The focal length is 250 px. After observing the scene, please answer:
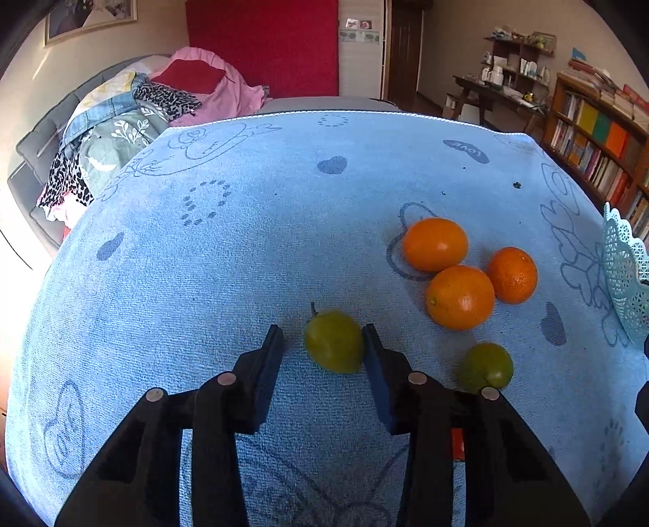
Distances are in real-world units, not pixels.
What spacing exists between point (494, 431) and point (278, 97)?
3117 mm

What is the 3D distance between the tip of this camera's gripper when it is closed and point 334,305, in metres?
0.019

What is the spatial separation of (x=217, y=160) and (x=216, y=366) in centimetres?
23.3

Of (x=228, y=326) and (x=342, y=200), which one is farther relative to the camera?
(x=342, y=200)

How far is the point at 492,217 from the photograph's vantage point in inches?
7.66

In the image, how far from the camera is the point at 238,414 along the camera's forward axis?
0.211ft

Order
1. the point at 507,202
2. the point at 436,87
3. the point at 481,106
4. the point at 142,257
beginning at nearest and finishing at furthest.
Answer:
the point at 142,257 < the point at 507,202 < the point at 481,106 < the point at 436,87

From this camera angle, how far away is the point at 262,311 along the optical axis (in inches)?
5.46

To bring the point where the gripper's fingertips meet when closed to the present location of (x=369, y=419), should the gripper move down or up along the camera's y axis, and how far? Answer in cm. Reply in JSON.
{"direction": "down", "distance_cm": 3.8}

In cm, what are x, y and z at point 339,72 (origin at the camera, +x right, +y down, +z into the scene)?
(20.9, -237.1, 234.8)

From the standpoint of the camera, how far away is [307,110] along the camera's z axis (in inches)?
58.29

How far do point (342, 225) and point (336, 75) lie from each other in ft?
9.691

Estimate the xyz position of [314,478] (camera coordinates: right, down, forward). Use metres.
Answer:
(-0.004, 0.097, 0.084)

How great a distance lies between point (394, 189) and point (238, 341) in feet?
0.590

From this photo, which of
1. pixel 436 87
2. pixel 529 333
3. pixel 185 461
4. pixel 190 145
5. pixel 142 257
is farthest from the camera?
pixel 436 87

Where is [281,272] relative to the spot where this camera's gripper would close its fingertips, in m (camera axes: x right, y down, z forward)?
(-0.025, -0.032, 0.025)

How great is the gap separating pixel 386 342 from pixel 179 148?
364mm

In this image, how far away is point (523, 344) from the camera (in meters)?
0.118

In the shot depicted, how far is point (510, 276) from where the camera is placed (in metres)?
0.125

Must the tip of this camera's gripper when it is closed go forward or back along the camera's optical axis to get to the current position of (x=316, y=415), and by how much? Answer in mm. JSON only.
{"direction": "back", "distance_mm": 26}

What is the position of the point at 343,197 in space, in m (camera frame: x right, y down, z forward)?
(0.018, -0.060, 0.206)

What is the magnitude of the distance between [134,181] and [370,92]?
10.803 ft

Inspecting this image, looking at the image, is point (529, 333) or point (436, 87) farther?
point (436, 87)

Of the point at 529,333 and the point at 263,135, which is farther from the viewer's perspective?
the point at 263,135

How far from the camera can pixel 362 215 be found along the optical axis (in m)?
0.191

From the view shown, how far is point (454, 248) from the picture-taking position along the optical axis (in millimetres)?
139

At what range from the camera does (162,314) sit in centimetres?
13.3
